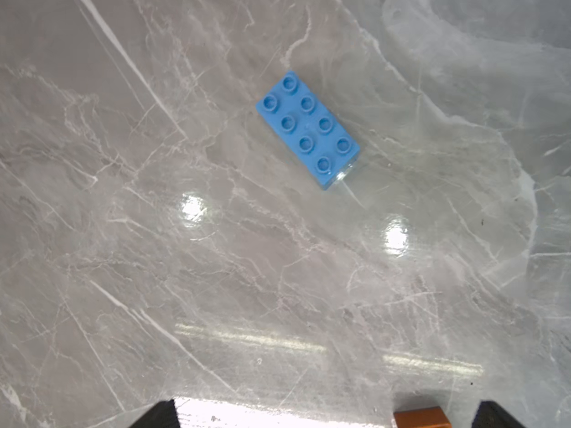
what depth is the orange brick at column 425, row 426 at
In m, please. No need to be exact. approx. 0.19 meters
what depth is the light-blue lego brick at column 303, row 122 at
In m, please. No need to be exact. approx. 0.19 meters
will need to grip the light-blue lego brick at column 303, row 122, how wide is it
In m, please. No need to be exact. approx. 0.03 meters
